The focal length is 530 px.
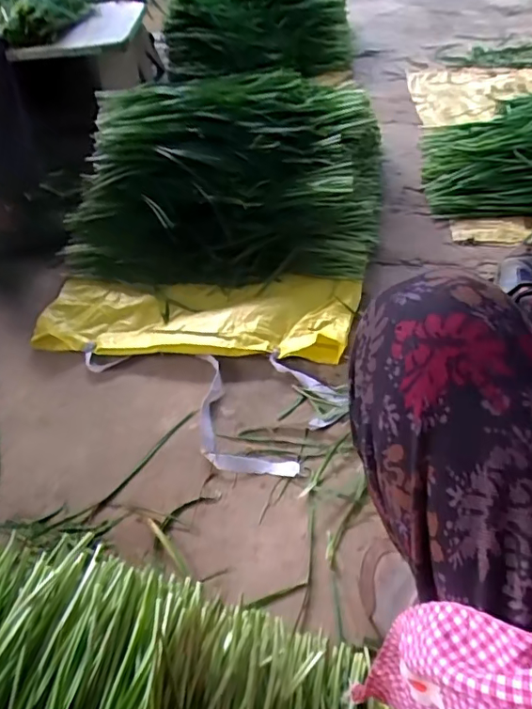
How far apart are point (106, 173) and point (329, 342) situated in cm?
51.8

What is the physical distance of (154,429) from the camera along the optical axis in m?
0.77

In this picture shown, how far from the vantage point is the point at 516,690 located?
22.7 cm

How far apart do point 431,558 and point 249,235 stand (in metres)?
0.72

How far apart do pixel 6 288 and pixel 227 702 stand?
2.676 feet

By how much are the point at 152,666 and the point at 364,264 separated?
0.72 metres

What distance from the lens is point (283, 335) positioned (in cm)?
87.3

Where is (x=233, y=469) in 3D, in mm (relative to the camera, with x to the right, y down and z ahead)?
(-44, 156, 714)

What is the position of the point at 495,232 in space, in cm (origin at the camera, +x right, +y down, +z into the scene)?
(45.1, -23.9, 103.1)

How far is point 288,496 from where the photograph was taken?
0.69 meters

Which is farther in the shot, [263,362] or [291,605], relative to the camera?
[263,362]

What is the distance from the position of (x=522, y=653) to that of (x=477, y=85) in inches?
66.67

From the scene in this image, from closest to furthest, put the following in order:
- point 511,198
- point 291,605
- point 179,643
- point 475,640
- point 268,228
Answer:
point 475,640 < point 179,643 < point 291,605 < point 268,228 < point 511,198

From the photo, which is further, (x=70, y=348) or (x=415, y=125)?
(x=415, y=125)

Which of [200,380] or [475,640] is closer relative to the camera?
[475,640]

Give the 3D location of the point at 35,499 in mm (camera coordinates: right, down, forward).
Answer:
(-307, 193, 699)

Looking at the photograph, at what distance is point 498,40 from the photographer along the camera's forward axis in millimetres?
1843

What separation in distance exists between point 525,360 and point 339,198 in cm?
69.3

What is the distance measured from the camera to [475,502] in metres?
0.27

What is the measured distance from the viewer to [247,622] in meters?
0.47

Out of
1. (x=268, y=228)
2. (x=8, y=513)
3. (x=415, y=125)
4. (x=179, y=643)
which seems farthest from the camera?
(x=415, y=125)

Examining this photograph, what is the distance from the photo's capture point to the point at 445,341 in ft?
0.95

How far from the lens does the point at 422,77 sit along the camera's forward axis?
159.1cm
